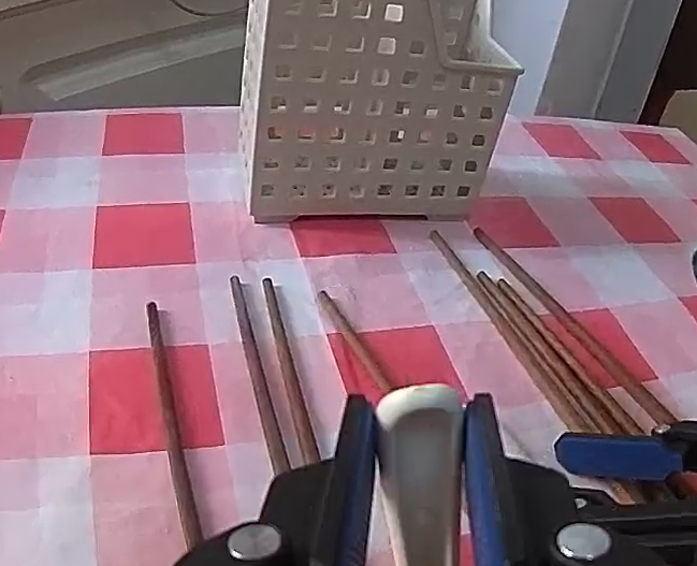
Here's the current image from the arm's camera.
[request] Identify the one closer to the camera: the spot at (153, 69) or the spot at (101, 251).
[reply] The spot at (101, 251).
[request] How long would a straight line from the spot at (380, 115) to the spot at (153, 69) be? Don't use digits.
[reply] Three hundred ninety-one millimetres.
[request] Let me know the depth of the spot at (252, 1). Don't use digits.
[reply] Three hundred thirty-four millimetres.
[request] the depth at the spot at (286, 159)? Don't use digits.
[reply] Three hundred fifty-two millimetres.
